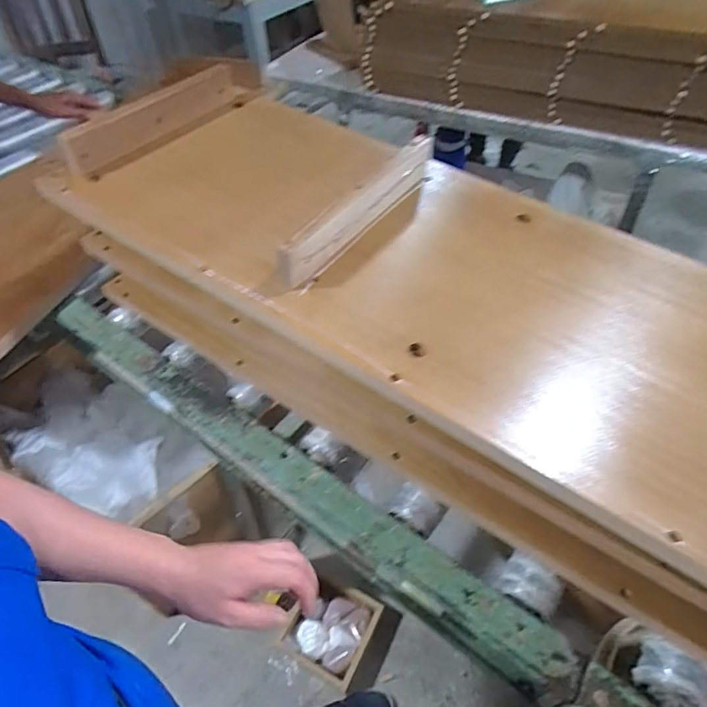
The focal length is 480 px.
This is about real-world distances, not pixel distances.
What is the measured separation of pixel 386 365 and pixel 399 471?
18.1cm

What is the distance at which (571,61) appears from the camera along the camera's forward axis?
3.839 feet

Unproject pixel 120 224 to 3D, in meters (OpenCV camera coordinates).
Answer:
(-0.308, -0.171, 0.631)

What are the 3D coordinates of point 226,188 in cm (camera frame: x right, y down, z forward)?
(-17.6, -22.9, 66.5)

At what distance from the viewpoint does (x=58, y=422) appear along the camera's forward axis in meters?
1.133

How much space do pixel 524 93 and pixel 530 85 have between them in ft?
0.110

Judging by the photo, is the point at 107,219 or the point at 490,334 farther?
the point at 107,219

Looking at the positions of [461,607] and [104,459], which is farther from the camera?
[104,459]

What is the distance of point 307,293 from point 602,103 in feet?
3.516

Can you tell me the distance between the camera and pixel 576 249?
0.622 meters

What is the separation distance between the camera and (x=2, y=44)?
5.438ft

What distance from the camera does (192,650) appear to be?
110.3 cm

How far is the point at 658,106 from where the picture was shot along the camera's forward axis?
112.1 cm

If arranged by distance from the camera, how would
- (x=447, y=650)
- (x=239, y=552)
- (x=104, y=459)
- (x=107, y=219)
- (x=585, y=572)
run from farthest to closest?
(x=447, y=650) > (x=104, y=459) > (x=107, y=219) > (x=585, y=572) > (x=239, y=552)

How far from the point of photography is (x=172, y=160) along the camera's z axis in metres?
0.716

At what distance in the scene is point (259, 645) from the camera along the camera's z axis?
1120 mm

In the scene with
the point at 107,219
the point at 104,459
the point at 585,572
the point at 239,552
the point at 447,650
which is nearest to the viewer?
the point at 239,552

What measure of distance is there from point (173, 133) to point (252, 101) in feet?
0.524

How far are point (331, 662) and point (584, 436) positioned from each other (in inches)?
36.14

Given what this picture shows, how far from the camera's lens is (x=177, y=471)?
108.6 cm

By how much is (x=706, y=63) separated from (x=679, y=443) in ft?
3.345

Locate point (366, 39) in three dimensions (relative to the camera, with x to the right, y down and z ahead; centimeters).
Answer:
(4.2, -97.7, 148.7)

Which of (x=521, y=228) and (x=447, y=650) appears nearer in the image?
(x=521, y=228)
